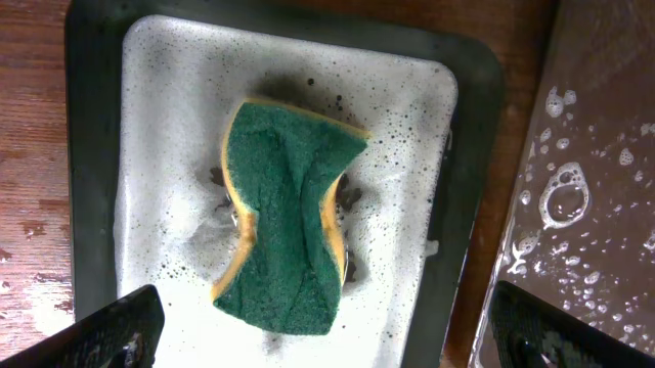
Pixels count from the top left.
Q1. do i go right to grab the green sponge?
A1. no

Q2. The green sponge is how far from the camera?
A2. 160 millimeters

